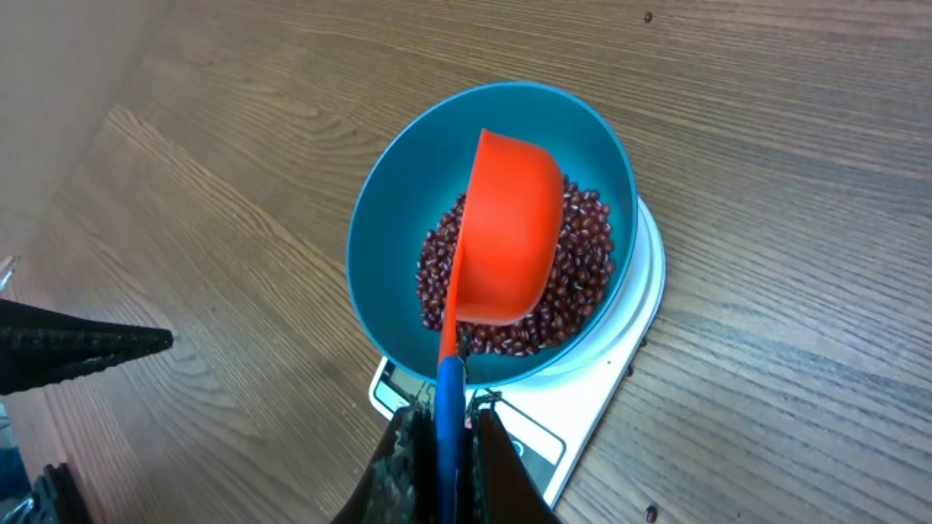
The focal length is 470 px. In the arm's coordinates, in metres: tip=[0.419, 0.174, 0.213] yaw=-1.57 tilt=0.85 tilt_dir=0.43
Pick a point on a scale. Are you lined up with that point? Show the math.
Scale: at (551, 405)
Spot straight below the gripper: (620, 423)
Error right in the image ≈ -0.036 m
Error up in the image ≈ 0.010 m
Image right, in the arm's axes = (cos(yaw), sin(yaw)) = (cos(-1.57), sin(-1.57)) = (0.001, -1.000)
Image up, in the arm's axes = (-sin(yaw), cos(yaw)) = (1.000, 0.001)
Move = error right * image right + error up * image up = -0.036 * (0.001, -1.000) + 0.010 * (1.000, 0.001) = (0.010, 0.036) m
Goal = tip + move = (0.419, 0.174) + (0.010, 0.036) = (0.429, 0.210) m
Length of the move = sqrt(0.010^2 + 0.036^2) = 0.037 m
Lined up (within 0.02 m)? 0.037 >= 0.02, so no
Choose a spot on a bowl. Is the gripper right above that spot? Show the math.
Bowl: at (526, 109)
Spot straight below the gripper: (620, 423)
Error right in the image ≈ -0.023 m
Error up in the image ≈ 0.170 m
Image right, in the arm's axes = (cos(yaw), sin(yaw)) = (cos(-1.57), sin(-1.57)) = (0.001, -1.000)
Image up, in the arm's axes = (-sin(yaw), cos(yaw)) = (1.000, 0.001)
Move = error right * image right + error up * image up = -0.023 * (0.001, -1.000) + 0.170 * (1.000, 0.001) = (0.170, 0.023) m
Goal = tip + move = (0.419, 0.174) + (0.170, 0.023) = (0.589, 0.197) m
Length of the move = sqrt(0.170^2 + 0.023^2) = 0.172 m
Lined up (within 0.02 m)? 0.172 >= 0.02, so no
